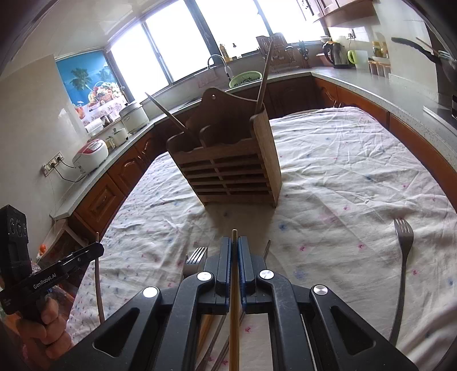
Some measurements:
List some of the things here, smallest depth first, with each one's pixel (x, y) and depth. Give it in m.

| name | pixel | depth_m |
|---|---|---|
| wooden utensil holder | [236, 161] | 0.231 |
| metal fork | [193, 264] | 0.238 |
| white red rice cooker | [90, 156] | 0.971 |
| green plastic basket | [246, 77] | 1.371 |
| white red rice cooker | [133, 116] | 1.453 |

